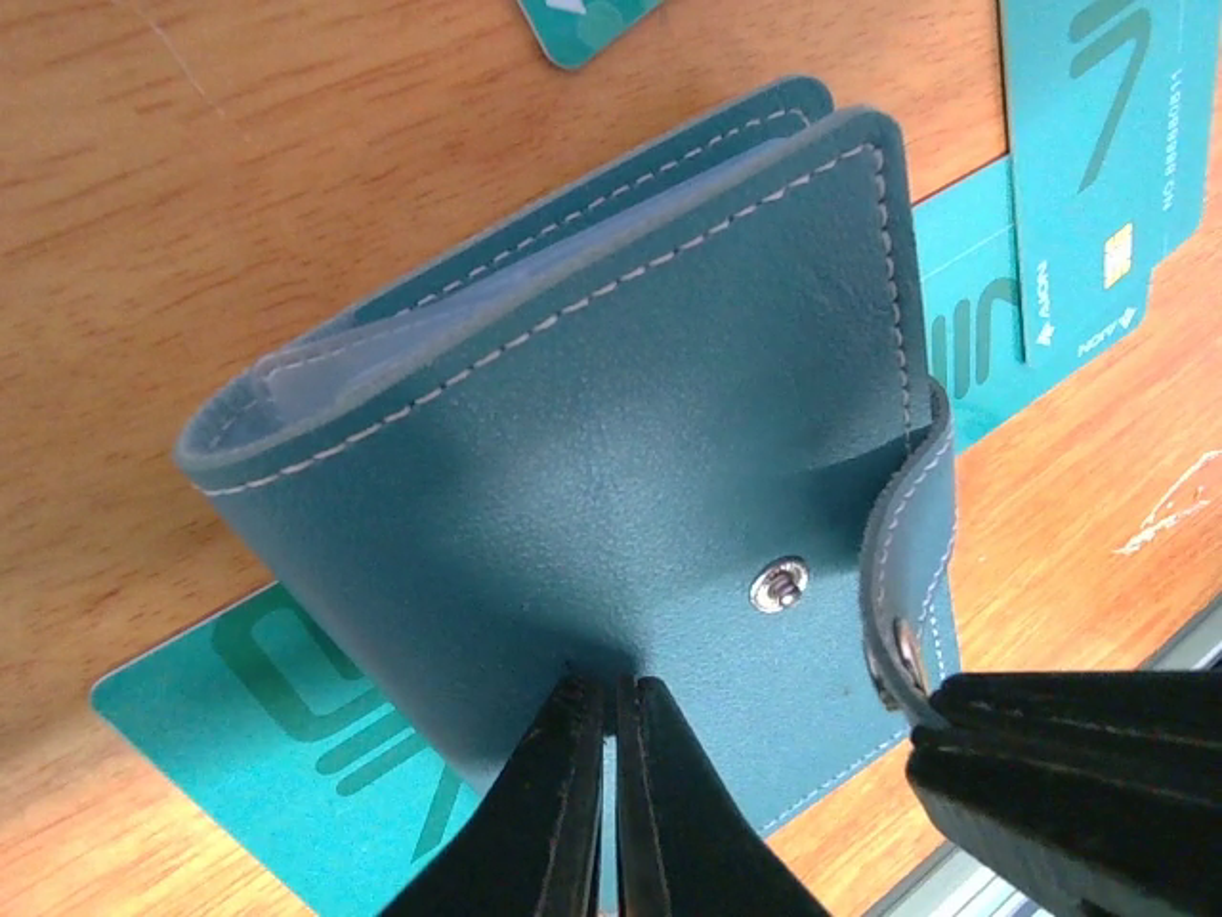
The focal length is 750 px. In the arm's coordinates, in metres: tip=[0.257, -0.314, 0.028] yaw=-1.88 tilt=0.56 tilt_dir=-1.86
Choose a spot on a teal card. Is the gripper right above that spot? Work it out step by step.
Teal card: at (575, 29)
Spot straight below the gripper: (610, 717)
Offset right in the picture ≈ 0.005 m, after correcting for the viewing angle (in raw pixels, the point is left of the landing spot)
Offset up in the picture ≈ 0.078 m
Picture right, in the arm's axes = (cos(yaw), sin(yaw)) = (cos(-1.88), sin(-1.88)) = (-0.304, -0.953)
Picture up, in the arm's axes = (-sin(yaw), cos(yaw)) = (0.953, -0.304)
Move = offset right × picture right + offset up × picture up = 0.005 × (-0.304, -0.953) + 0.078 × (0.953, -0.304) = (0.073, -0.028) m
New position = tip + move = (0.257, -0.314) + (0.073, -0.028) = (0.330, -0.342) m
Length of the move = √(0.073² + (-0.028)²) = 0.078 m
Lined up (within 0.02 m)? 0.078 ≥ 0.02, so no
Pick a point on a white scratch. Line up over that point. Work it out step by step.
White scratch: at (1152, 524)
Spot straight below the gripper: (610, 717)
Offset right in the picture ≈ 0.191 m
Offset up in the picture ≈ -0.038 m, after correcting for the viewing angle (in raw pixels, the point is above the landing spot)
Picture right, in the arm's axes = (cos(yaw), sin(yaw)) = (cos(-1.88), sin(-1.88)) = (-0.304, -0.953)
Picture up, in the arm's axes = (-sin(yaw), cos(yaw)) = (0.953, -0.304)
Move = offset right × picture right + offset up × picture up = 0.191 × (-0.304, -0.953) + (-0.038) × (0.953, -0.304) = (-0.094, -0.170) m
New position = tip + move = (0.257, -0.314) + (-0.094, -0.170) = (0.163, -0.484) m
Length of the move = √((-0.094)² + (-0.170)²) = 0.194 m
Lined up to begin with (within 0.02 m)? 0.194 ≥ 0.02, so no
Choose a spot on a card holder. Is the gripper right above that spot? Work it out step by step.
Card holder: at (646, 419)
Spot straight below the gripper: (610, 717)
Offset right in the picture ≈ 0.002 m
Offset up in the picture ≈ 0.043 m
Picture right, in the arm's axes = (cos(yaw), sin(yaw)) = (cos(-1.88), sin(-1.88)) = (-0.304, -0.953)
Picture up, in the arm's axes = (-sin(yaw), cos(yaw)) = (0.953, -0.304)
Move = offset right × picture right + offset up × picture up = 0.002 × (-0.304, -0.953) + 0.043 × (0.953, -0.304) = (0.040, -0.015) m
New position = tip + move = (0.257, -0.314) + (0.040, -0.015) = (0.297, -0.329) m
Length of the move = √(0.040² + (-0.015)²) = 0.043 m
Lined up (within 0.02 m)? 0.043 ≥ 0.02, so no
